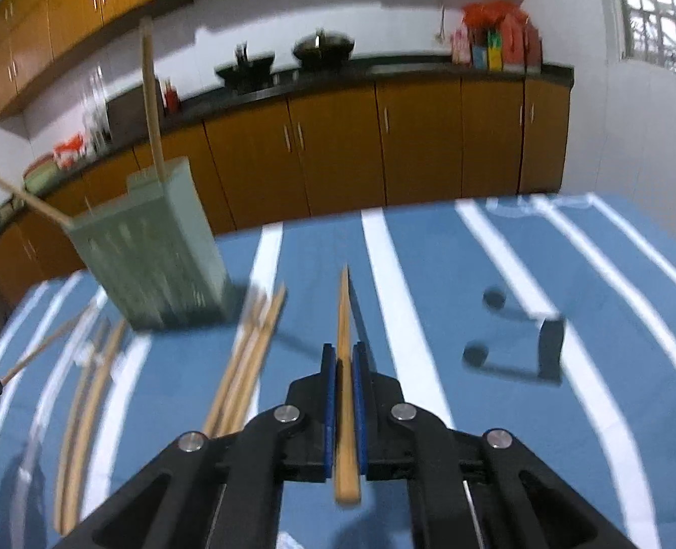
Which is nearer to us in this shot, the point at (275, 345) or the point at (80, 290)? The point at (275, 345)
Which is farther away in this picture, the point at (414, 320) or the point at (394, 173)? The point at (394, 173)
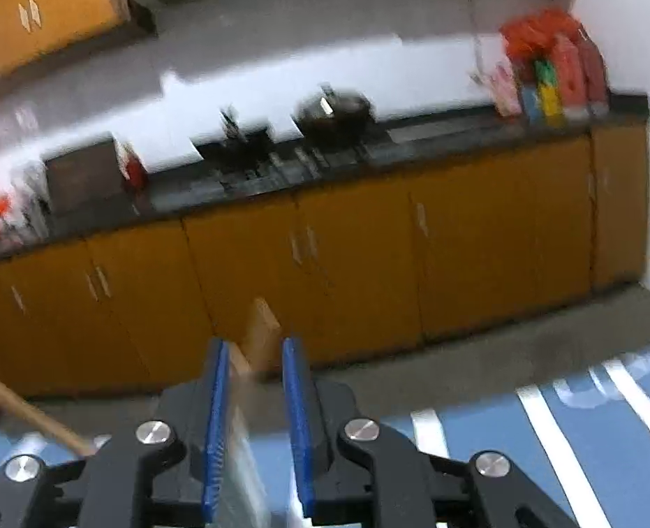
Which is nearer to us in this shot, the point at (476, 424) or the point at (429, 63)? The point at (476, 424)
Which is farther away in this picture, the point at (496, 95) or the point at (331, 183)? The point at (496, 95)
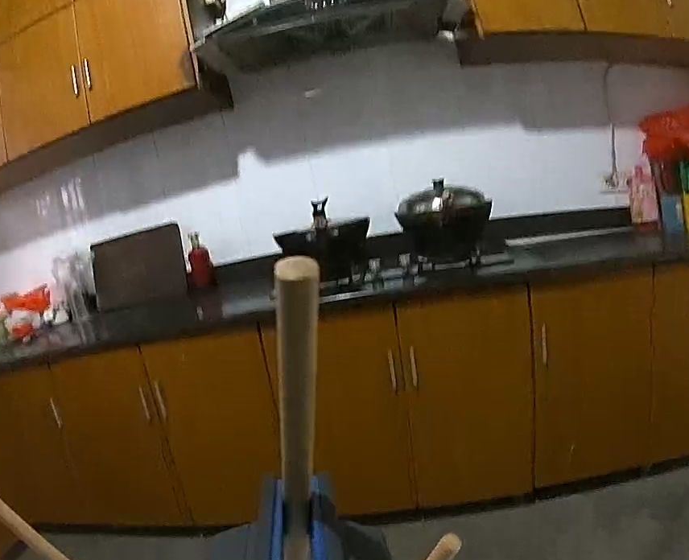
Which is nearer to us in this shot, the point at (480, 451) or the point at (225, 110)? The point at (480, 451)
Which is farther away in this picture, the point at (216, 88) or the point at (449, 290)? The point at (216, 88)
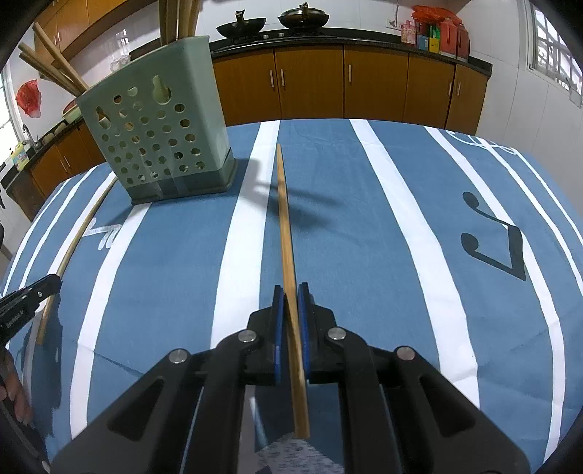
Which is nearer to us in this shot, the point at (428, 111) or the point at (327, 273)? The point at (327, 273)
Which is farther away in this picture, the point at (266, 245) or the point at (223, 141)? The point at (223, 141)
